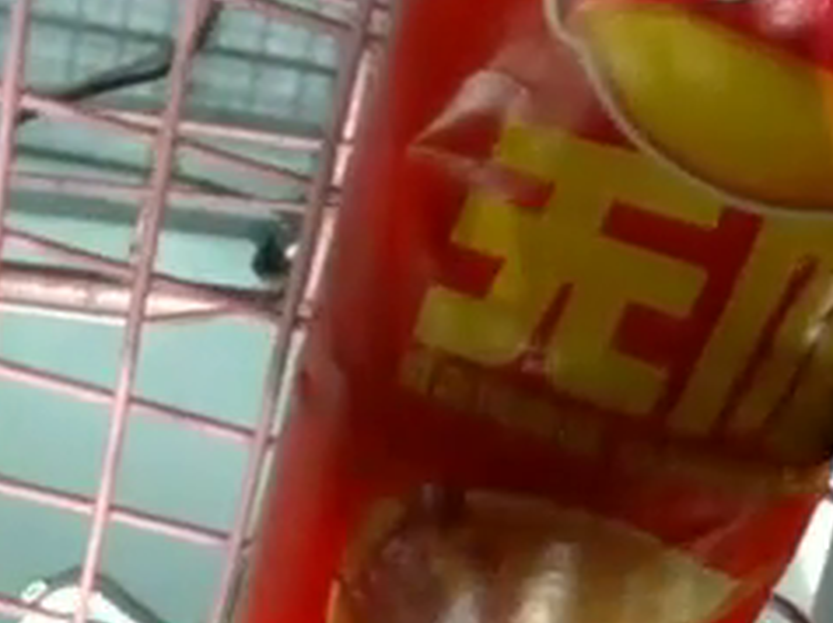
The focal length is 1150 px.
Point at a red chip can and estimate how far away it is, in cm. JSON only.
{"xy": [719, 29], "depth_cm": 10.5}
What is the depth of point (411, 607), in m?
0.135
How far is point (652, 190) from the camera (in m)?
0.111
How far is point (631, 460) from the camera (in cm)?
12.3
